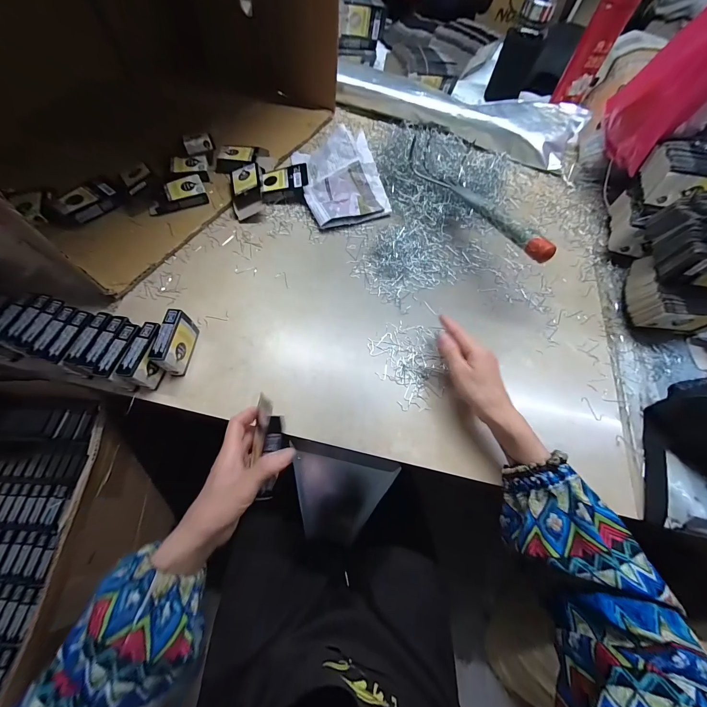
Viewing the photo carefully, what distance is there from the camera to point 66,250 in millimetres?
481

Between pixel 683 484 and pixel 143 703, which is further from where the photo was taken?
pixel 683 484

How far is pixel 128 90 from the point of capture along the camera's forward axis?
1.834 ft

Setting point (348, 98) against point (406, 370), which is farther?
point (348, 98)

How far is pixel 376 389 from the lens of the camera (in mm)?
417

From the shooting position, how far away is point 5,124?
444 mm

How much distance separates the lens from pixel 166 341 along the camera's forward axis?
37.4cm

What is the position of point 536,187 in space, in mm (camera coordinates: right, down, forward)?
(379, -343, 622)

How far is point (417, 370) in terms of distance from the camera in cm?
43.3

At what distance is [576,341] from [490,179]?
31.7cm

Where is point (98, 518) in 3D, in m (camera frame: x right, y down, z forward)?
(-0.344, 0.223, 0.406)

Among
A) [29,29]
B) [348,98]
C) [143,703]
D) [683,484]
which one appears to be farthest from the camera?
[348,98]

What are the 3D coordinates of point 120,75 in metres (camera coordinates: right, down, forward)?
(-0.420, -0.500, 0.542)

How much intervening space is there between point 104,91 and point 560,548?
929 millimetres

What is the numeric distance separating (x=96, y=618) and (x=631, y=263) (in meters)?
0.83

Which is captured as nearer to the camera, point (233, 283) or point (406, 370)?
point (406, 370)

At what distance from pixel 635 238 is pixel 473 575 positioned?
97.0 centimetres

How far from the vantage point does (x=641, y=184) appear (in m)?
0.49

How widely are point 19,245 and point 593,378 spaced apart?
2.957ft

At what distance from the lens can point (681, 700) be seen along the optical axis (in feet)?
0.67

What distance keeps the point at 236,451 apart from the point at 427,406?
244 millimetres

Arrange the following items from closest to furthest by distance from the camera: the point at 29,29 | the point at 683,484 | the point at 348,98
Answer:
the point at 683,484
the point at 29,29
the point at 348,98

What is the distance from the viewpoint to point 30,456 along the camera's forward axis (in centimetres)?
57.4
